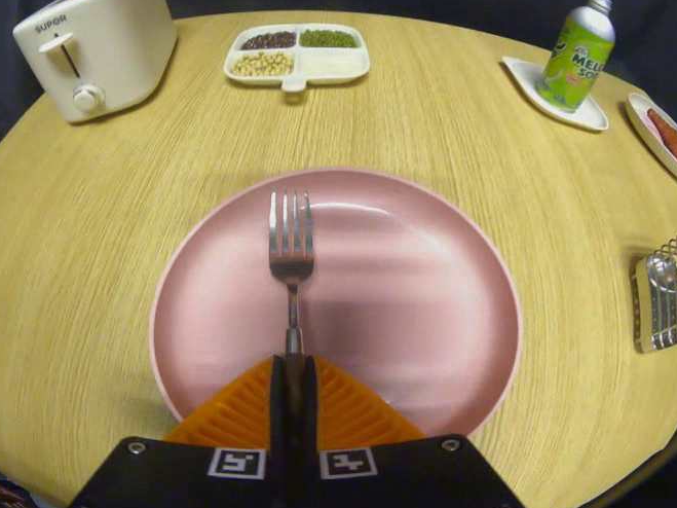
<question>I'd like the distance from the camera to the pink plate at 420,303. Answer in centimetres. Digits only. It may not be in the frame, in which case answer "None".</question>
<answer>20.4</answer>
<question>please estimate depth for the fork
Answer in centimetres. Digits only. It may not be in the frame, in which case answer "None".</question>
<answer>19.8</answer>
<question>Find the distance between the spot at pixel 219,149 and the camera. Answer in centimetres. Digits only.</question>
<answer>26.4</answer>
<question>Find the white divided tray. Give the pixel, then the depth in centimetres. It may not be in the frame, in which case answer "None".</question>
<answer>297,57, 31.3 centimetres</answer>
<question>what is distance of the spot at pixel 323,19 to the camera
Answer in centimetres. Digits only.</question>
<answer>41.4</answer>
